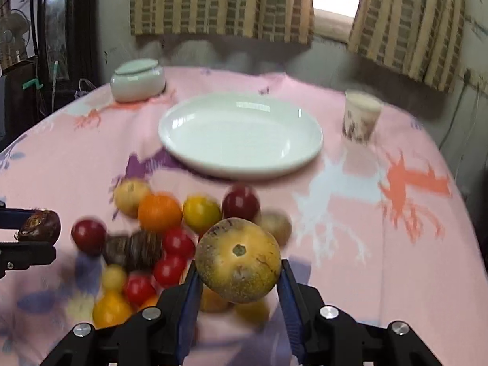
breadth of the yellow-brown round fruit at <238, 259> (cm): 4.0
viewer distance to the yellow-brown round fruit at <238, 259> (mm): 101
